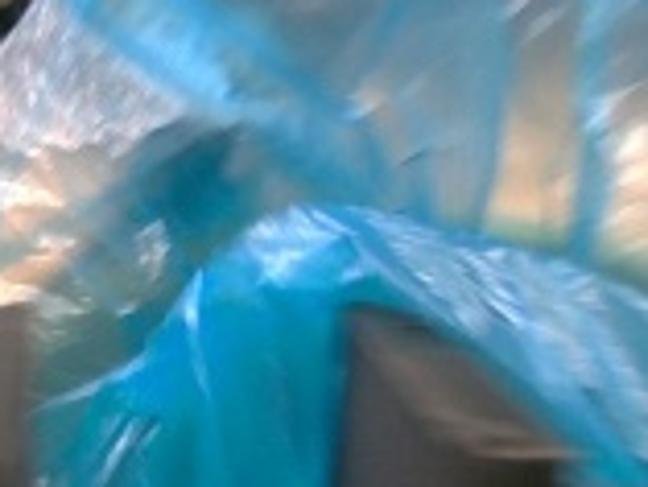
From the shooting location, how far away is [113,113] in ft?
0.381

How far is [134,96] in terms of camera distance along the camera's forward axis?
11.6 centimetres

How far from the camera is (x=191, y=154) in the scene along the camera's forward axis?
116 millimetres

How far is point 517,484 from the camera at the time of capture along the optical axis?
0.250 ft

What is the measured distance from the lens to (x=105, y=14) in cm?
12.5

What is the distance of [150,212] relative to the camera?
11.9cm

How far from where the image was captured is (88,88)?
12.0 cm

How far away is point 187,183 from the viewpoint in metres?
0.120
